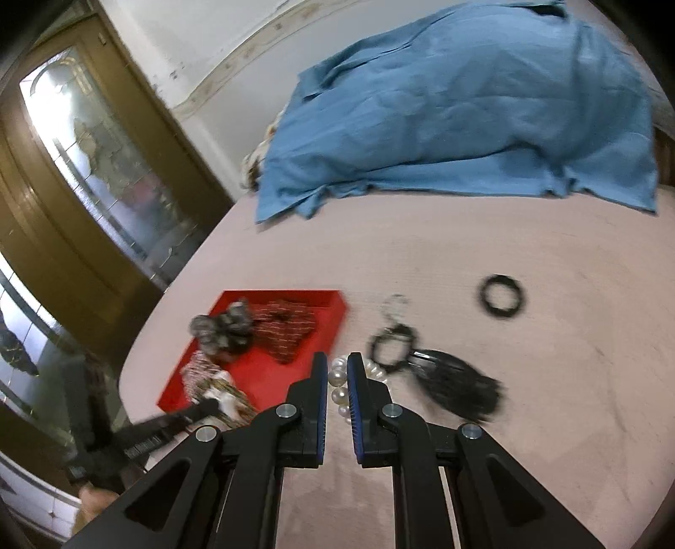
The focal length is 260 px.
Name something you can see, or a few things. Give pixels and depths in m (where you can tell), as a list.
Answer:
- silver clasp (396, 303): 0.305 m
- bed (464, 240): 0.321 m
- blue shirt (455, 114): 0.334 m
- pearl bracelet (339, 395)

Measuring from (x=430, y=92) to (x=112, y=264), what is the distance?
1.182 meters

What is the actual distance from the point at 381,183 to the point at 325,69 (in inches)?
18.68

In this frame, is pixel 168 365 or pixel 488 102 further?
pixel 168 365

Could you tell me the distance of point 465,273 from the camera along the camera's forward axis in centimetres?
28.7

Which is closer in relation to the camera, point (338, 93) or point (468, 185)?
point (468, 185)

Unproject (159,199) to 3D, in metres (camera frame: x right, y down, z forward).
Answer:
(-0.778, -0.411, 0.914)

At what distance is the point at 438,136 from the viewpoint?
38.0 centimetres

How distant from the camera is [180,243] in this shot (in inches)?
40.51

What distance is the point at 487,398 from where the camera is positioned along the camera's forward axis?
0.172 meters

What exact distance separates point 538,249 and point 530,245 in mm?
14

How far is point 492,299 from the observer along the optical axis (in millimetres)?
249

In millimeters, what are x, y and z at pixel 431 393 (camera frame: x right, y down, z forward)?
(86, 90, 203)

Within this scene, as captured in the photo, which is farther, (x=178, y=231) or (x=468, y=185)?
(x=178, y=231)

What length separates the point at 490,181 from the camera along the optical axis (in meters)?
0.364

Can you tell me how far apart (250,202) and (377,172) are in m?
0.461

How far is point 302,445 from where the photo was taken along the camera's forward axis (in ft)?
0.219

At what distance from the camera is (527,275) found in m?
0.242
